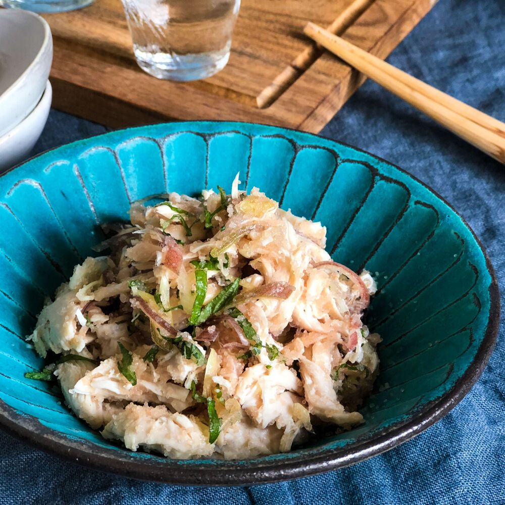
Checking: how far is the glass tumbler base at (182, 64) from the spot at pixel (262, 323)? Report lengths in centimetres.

It's about 19.5 cm.

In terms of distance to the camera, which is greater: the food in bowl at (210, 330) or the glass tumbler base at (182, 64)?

the glass tumbler base

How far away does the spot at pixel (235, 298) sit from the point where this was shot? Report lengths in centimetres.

30.3 cm, roughly.

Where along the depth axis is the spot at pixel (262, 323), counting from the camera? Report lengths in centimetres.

Approximately 30.2 cm.

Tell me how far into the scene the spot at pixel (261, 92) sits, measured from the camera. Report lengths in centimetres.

Its depth is about 44.1 cm.

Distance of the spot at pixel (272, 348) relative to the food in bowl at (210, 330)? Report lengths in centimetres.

About 2.3 cm.

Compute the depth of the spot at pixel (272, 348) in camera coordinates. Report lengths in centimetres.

Somewhere near 30.4 cm.

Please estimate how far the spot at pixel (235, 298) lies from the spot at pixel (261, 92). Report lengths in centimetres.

I'd say 17.1 cm.

